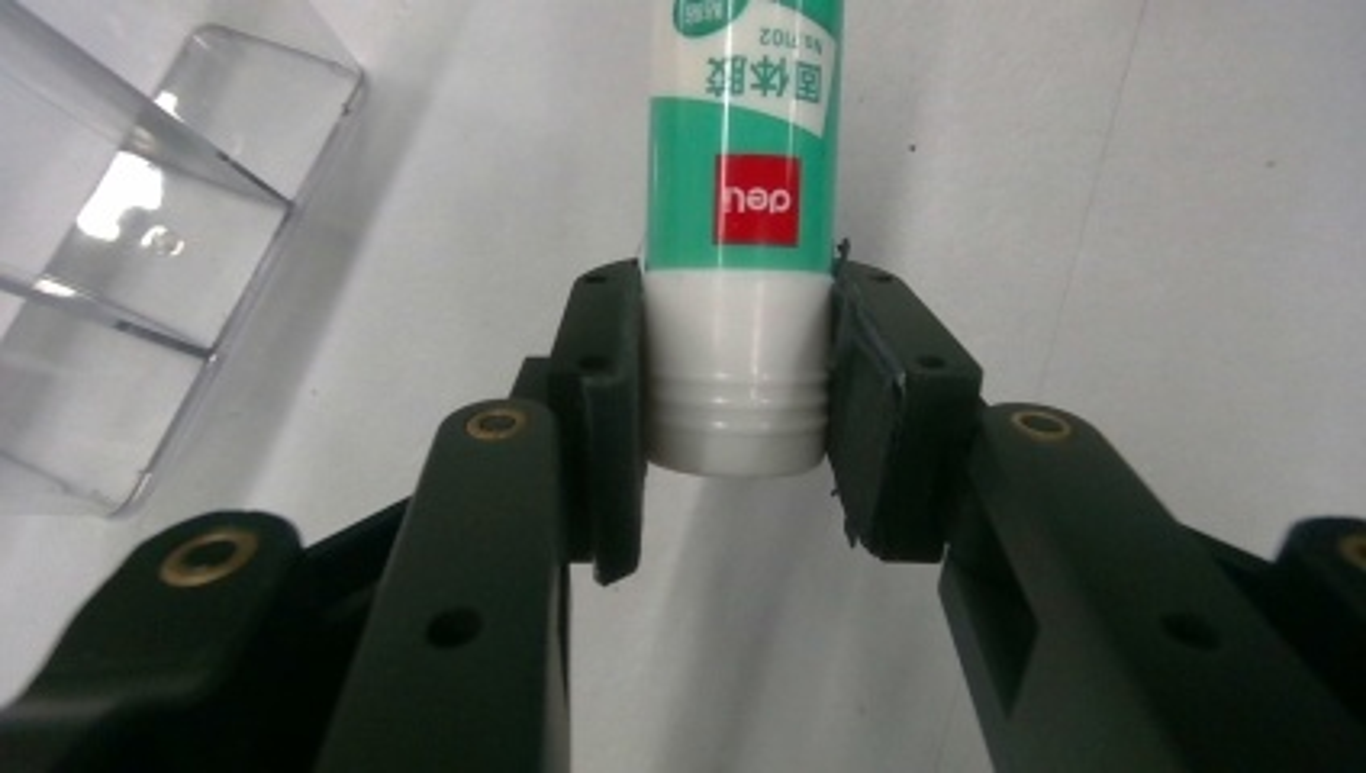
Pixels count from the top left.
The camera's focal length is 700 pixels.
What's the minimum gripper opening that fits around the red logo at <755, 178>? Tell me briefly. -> I'd put it at 1.0 centimetres.
